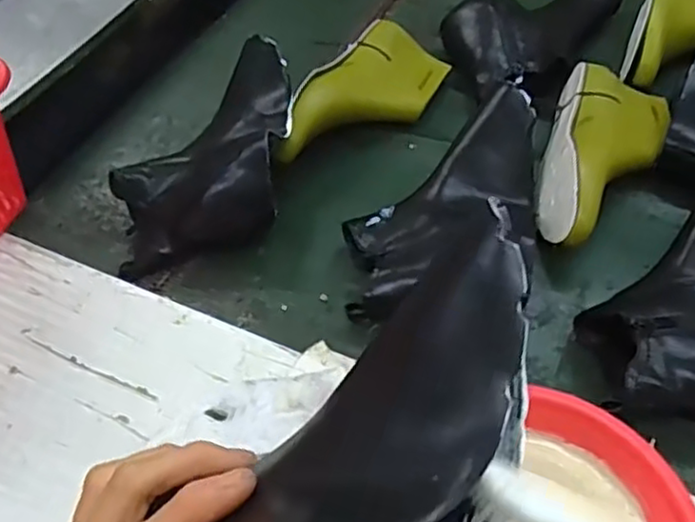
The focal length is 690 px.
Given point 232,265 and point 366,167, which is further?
point 366,167

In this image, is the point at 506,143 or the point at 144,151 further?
the point at 144,151

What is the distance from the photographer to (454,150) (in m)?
0.659

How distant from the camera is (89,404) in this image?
0.517 meters

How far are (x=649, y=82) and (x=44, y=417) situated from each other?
0.656m

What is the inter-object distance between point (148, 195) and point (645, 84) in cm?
52.1

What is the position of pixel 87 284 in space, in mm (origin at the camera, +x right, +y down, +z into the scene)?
(-222, 20, 583)

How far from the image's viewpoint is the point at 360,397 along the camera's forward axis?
0.249 metres

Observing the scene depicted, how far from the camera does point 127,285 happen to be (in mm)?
583

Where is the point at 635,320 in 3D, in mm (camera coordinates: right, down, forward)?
(209, 43, 498)

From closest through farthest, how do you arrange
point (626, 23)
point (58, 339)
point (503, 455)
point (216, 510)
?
point (216, 510)
point (503, 455)
point (58, 339)
point (626, 23)

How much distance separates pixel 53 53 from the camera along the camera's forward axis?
0.822 metres

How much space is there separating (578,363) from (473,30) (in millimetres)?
424

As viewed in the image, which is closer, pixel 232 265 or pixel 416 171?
pixel 232 265

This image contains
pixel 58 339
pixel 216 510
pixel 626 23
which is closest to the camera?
pixel 216 510

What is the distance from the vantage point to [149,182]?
65.1cm

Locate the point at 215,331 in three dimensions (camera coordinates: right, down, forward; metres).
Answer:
(-0.105, 0.056, 0.545)

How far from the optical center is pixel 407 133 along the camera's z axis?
2.462ft

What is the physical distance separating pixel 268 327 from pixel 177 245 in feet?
0.390

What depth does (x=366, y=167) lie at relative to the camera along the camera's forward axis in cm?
71.8

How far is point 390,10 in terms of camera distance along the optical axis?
0.891 meters

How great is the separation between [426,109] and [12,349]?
474mm

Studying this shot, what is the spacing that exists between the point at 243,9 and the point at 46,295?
51.9cm
